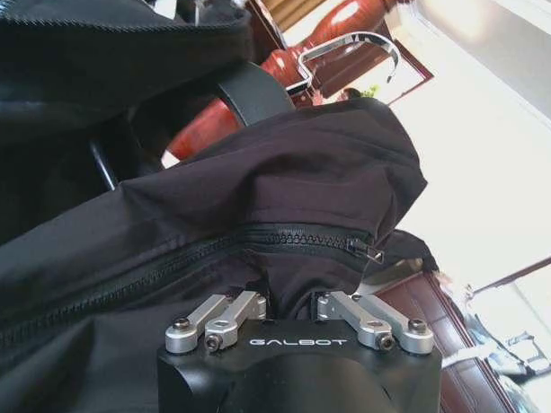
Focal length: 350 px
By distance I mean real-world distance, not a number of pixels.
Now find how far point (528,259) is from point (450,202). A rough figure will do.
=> 82 cm
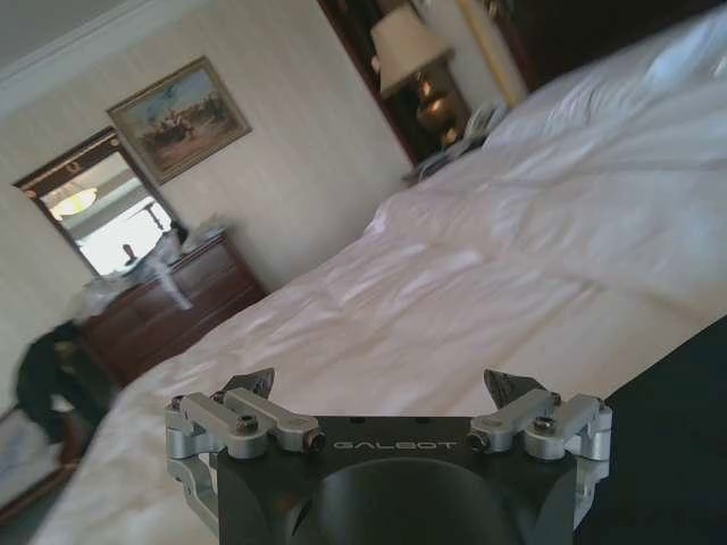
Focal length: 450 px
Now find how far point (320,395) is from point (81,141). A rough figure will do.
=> 328 cm
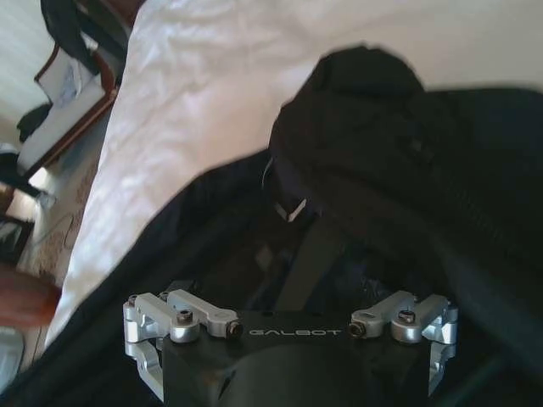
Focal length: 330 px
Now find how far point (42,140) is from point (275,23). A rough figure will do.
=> 316 cm
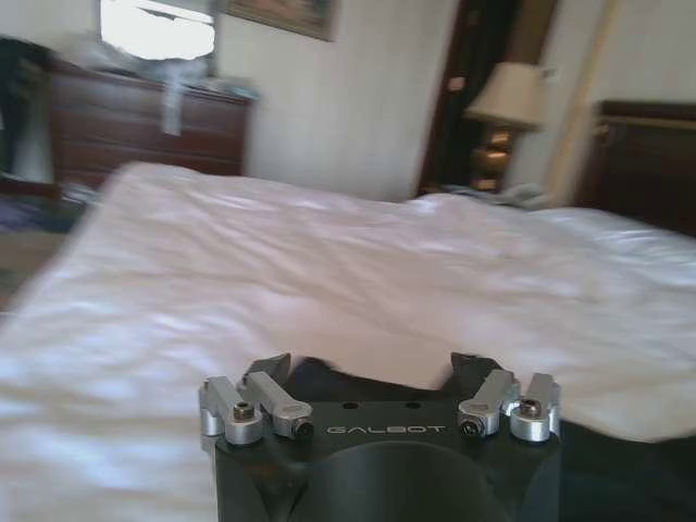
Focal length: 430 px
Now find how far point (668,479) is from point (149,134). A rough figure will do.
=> 292 cm
